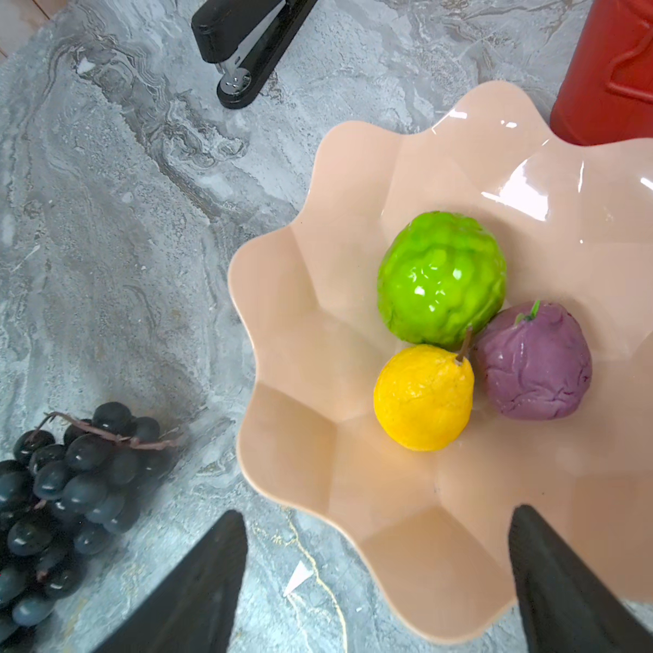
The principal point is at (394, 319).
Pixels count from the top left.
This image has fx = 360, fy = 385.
Give me the position of the black stapler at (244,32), taking the gripper's closed fingertip point as the reference, in cm along the camera axes (x forward, y left, z up). -> (20.7, 10.5, 27.3)
